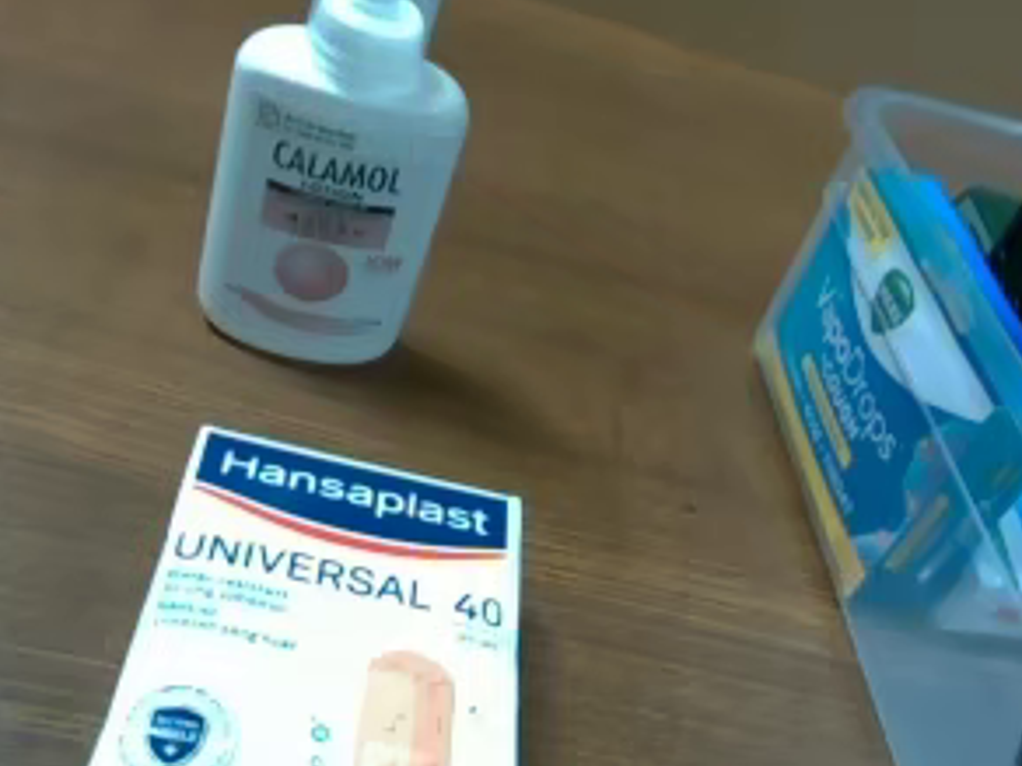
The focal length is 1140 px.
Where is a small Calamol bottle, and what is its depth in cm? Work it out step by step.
Location: (344, 113)
Edge pixels: (228, 95), (462, 139)
Apparent size = sqrt((462 - 228)**2 + (139 - 95)**2) = 238 px
Physical size ~ 6.2 cm
Depth = focal length * physical size / apparent size = 1140 * 6.2 / 238 = 29.7 cm
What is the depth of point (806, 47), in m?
0.605
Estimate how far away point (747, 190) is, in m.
0.510
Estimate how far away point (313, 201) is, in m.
0.305
